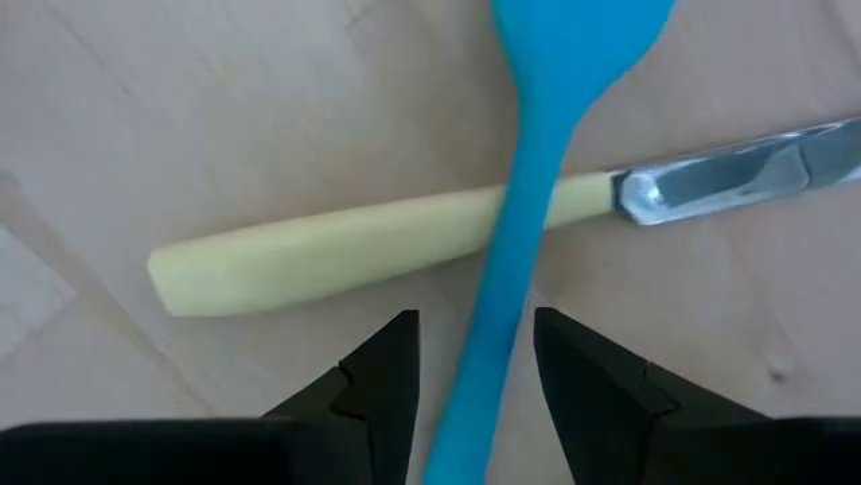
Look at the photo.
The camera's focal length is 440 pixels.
| the pale-handled knife distance (gripper tips) (centimetres) | 5 |
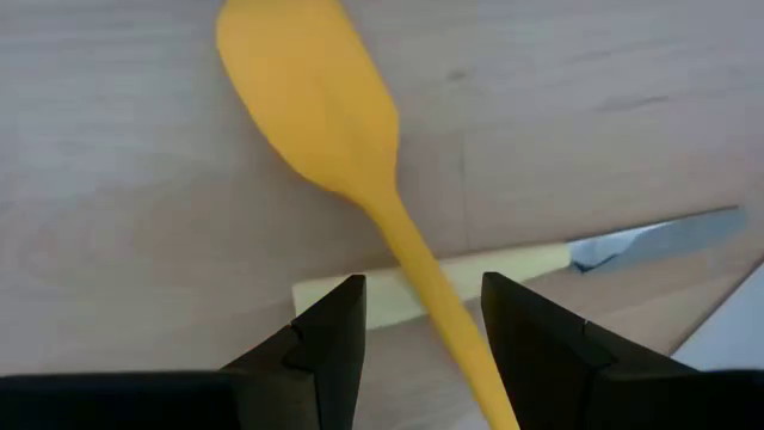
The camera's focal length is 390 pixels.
| the yellow spatula distance (gripper tips) (centimetres) | 6 |
